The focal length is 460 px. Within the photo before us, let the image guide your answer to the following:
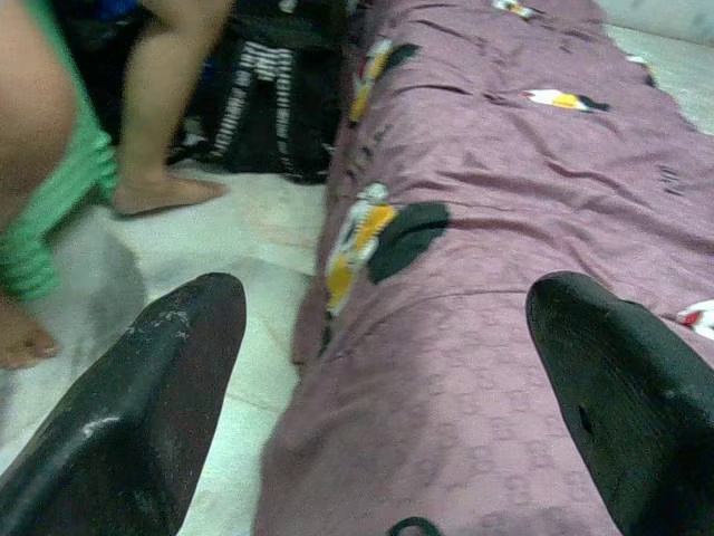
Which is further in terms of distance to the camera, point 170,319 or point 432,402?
point 432,402

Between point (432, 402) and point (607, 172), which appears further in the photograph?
point (607, 172)

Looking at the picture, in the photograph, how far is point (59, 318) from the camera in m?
0.783

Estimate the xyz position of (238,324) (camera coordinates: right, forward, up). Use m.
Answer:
(-0.027, 0.100, -0.013)

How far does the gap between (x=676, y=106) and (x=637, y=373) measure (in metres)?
0.917

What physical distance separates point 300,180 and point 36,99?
736 millimetres

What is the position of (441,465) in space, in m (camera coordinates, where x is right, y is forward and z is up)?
(0.047, 0.265, -0.116)

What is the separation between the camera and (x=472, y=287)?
1.187ft

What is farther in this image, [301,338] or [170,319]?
[301,338]

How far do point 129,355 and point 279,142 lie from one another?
3.482 ft

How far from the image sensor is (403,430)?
29.4 centimetres

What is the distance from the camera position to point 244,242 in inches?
37.73

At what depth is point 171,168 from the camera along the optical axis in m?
1.093

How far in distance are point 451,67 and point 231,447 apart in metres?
0.679

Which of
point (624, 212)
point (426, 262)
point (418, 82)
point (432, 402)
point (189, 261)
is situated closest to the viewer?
point (432, 402)

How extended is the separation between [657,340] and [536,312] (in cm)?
3.3

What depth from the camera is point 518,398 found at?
0.284m

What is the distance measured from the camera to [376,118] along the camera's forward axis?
65.6cm

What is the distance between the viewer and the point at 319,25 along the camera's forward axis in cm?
102.0

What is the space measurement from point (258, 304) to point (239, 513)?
360 millimetres

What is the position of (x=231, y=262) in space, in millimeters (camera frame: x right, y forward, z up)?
(-261, 912, 9)

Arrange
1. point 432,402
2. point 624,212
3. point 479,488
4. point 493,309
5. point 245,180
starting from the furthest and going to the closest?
point 245,180 → point 624,212 → point 493,309 → point 432,402 → point 479,488

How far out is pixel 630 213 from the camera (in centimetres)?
46.2
